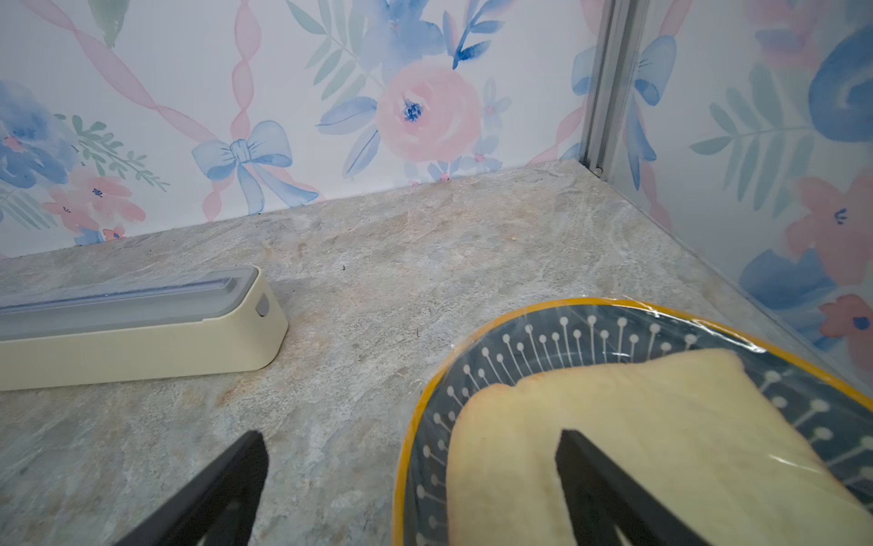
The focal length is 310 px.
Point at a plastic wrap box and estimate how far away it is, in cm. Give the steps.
Position in the image: (132, 330)
Edge pixels: (135, 290), (146, 379)
Size in the image = √((146 - 135)² + (379 - 290)²) = 90 px
Physical size ≈ 6.8 cm
Depth = focal length × physical size / size in the image = 310 × 6.8 / 90 = 23.4 cm
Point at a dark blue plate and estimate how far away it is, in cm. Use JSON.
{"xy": [543, 330], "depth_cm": 18.9}
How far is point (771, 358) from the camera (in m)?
0.149
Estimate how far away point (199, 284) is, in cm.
22.7
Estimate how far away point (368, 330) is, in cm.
25.7
